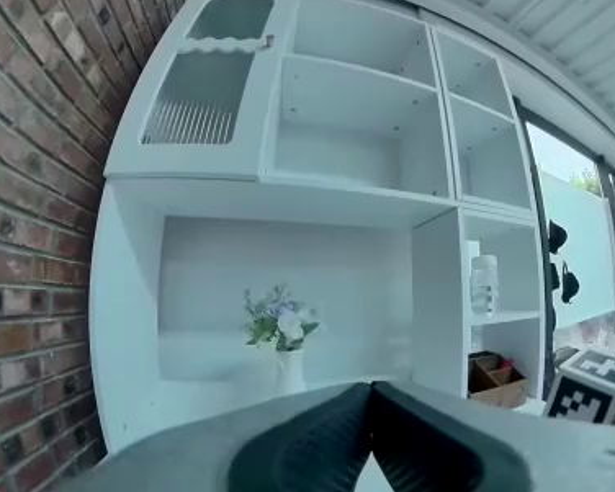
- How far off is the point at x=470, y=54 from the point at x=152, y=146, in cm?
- 96 cm.
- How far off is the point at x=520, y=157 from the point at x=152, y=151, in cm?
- 88 cm.
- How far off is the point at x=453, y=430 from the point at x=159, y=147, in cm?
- 53 cm.
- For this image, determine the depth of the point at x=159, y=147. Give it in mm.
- 421 mm.
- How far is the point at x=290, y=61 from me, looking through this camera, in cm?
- 51 cm.
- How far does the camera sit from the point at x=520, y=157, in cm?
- 52 cm.
